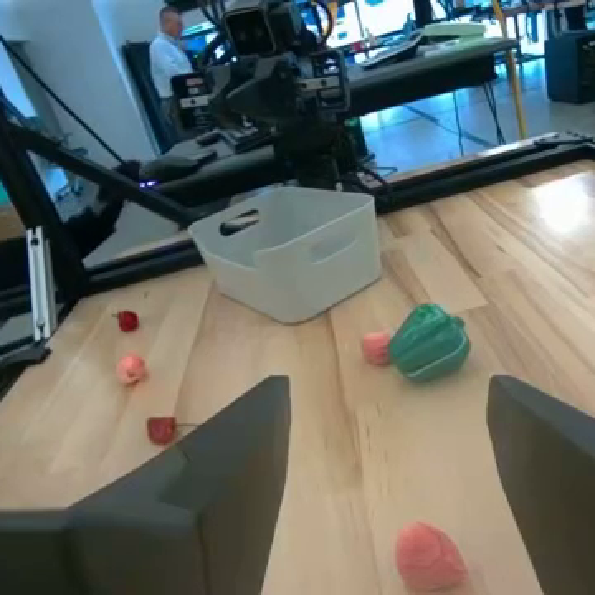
- Next target the red toy fruit at 161,423: what gripper-frame move gets the fingertips there?
- 0.148 m left, then 0.169 m down, then 0.244 m forward.
